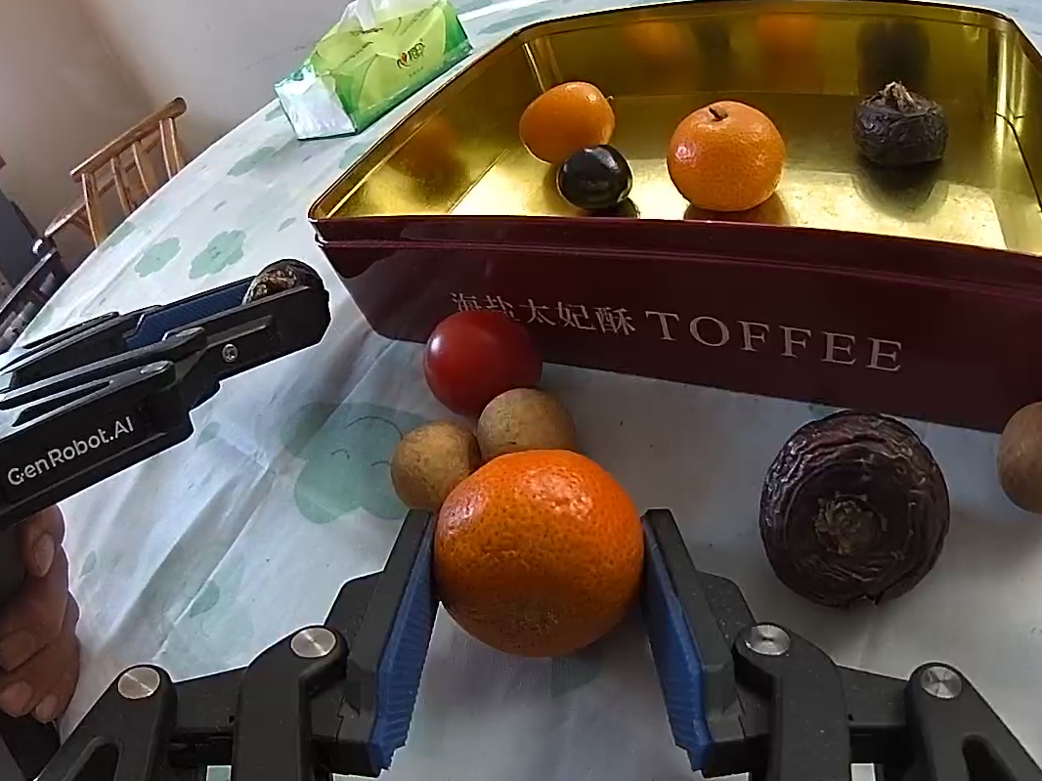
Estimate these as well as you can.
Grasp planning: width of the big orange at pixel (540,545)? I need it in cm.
That'd be about 3.8 cm.
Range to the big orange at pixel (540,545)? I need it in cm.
9.8 cm, roughly.
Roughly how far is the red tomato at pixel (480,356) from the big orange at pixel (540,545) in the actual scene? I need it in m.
I'd say 0.064 m.
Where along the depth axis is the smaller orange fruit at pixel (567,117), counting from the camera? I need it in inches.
The depth is 9.0 in.
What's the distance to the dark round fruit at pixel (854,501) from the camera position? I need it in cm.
Depth: 9.4 cm.
